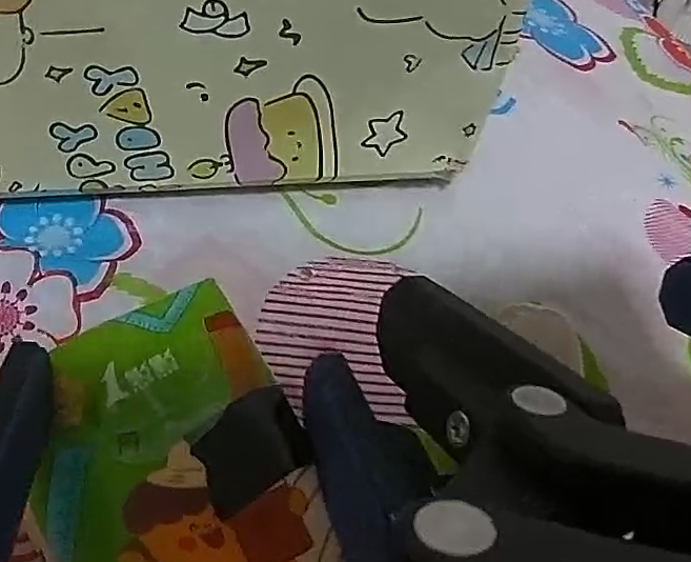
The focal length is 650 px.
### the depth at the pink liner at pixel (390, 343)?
Not found.

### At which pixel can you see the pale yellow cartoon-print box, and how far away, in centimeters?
(145, 29), 12.8cm

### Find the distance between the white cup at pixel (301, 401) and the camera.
Not found.

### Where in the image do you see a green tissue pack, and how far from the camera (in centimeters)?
(198, 503), 10.6cm

